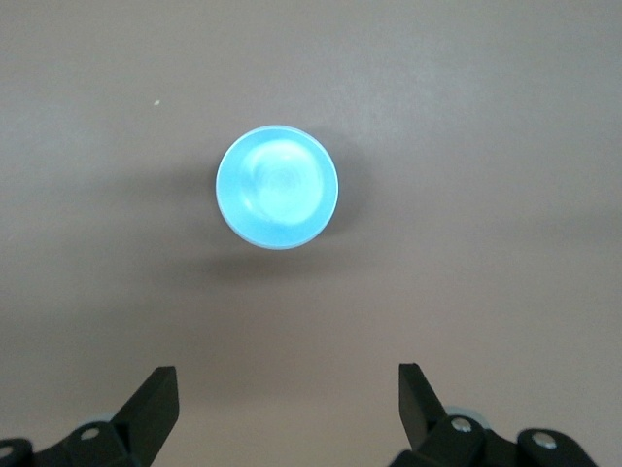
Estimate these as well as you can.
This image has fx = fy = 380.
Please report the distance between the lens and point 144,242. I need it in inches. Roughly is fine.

about 17 in

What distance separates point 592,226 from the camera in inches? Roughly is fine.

about 17 in

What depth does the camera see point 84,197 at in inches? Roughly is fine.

about 17 in

